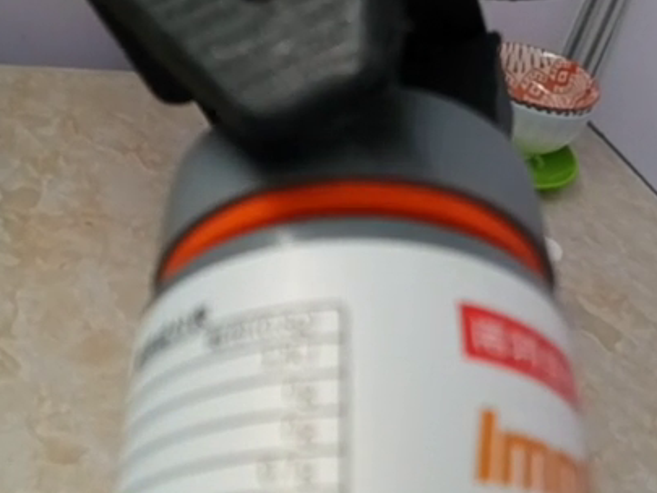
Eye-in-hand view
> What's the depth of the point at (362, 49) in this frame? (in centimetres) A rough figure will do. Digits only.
8
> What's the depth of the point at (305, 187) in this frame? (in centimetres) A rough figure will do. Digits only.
8
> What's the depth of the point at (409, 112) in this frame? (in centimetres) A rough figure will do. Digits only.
9
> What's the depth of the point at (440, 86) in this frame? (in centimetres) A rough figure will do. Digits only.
15
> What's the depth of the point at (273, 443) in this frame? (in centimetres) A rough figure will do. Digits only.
7
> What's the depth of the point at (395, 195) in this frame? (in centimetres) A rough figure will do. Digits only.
8
